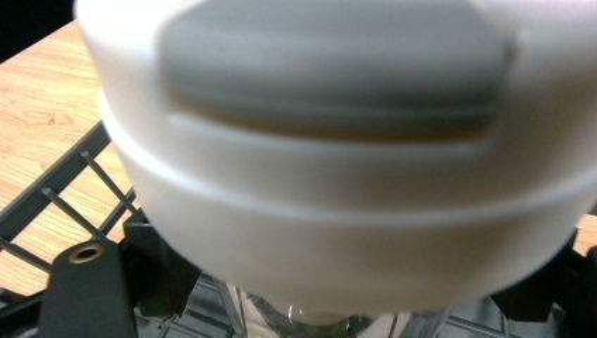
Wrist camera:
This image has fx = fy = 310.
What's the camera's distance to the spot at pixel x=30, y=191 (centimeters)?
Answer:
about 11.0 centimeters
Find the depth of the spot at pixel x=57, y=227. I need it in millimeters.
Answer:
about 213 millimeters
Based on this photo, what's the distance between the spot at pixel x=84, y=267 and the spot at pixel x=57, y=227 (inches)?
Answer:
about 7.8 inches
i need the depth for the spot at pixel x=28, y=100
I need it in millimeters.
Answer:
about 311 millimeters
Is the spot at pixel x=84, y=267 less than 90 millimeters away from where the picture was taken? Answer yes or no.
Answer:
yes
